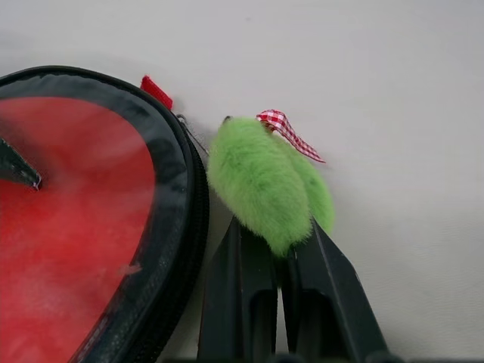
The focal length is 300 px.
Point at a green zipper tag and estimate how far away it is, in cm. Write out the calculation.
Position in the image: (261, 182)
Endpoints: (215, 135), (311, 222)
Span in pixels = √((311 - 215)² + (222 - 135)²) = 130 px
Actual span ≈ 3.2 cm
Distance from the camera = focal length · actual span / span in pixels = 300 · 3.2 / 130 = 7.4 cm
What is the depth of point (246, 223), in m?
0.069
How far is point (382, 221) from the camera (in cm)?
11.6
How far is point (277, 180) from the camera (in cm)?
6.9
